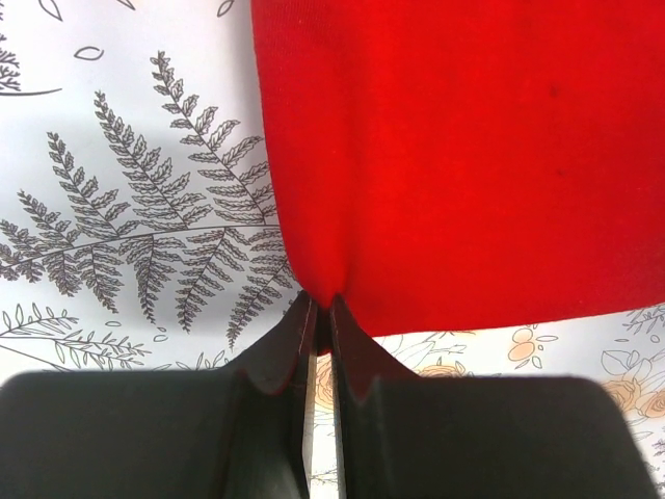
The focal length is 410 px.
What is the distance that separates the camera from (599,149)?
13.1 cm

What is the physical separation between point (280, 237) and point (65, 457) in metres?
0.11

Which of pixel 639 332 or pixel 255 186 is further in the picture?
pixel 639 332

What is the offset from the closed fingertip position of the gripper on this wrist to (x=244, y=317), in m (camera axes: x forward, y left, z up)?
(0.002, 0.028, -0.006)

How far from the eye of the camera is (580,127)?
0.13 metres

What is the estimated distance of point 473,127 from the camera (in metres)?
0.12

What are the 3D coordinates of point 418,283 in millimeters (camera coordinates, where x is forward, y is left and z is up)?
(149, -34, -11)

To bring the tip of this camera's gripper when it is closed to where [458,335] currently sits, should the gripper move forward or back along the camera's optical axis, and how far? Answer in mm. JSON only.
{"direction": "forward", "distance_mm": 23}

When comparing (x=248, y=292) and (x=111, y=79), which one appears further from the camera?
(x=248, y=292)

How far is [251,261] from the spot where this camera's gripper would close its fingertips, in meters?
0.03

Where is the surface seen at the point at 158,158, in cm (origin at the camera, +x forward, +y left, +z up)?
(11.8, 4.8, 2.8)

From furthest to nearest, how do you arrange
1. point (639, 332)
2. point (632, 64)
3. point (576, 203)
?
1. point (639, 332)
2. point (576, 203)
3. point (632, 64)

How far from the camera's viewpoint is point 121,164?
117mm

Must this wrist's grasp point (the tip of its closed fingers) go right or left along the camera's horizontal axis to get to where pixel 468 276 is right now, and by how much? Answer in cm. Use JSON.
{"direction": "right", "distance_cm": 5.4}

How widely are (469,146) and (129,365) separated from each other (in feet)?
0.47

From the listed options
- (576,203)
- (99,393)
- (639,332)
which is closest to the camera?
(99,393)

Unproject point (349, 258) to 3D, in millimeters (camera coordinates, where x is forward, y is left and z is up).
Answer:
(141, -9, -2)

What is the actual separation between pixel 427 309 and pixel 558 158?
6.9 cm

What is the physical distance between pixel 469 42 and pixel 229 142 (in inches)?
2.85

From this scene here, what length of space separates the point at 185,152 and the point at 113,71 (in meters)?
0.03

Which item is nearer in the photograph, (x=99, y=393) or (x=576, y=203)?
(x=99, y=393)

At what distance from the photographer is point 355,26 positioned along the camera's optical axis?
0.347 feet

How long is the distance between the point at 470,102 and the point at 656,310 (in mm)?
146

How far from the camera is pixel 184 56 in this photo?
106 millimetres

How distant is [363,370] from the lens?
79 millimetres

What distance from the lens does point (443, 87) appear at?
4.56 inches

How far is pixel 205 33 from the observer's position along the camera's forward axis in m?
0.10
